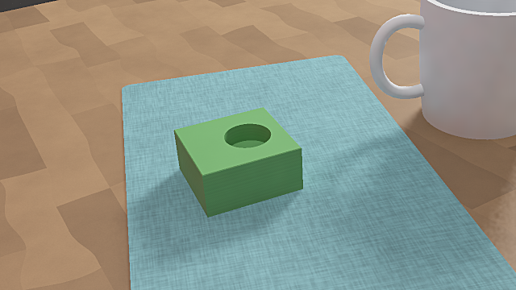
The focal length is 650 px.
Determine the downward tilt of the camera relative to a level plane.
approximately 32 deg

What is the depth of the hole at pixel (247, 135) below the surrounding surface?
approximately 0.014 m

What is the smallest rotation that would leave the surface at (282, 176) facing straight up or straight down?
approximately 90 deg

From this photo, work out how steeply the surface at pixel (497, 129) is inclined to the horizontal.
approximately 82 deg

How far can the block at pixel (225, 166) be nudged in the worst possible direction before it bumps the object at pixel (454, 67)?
approximately 0.088 m

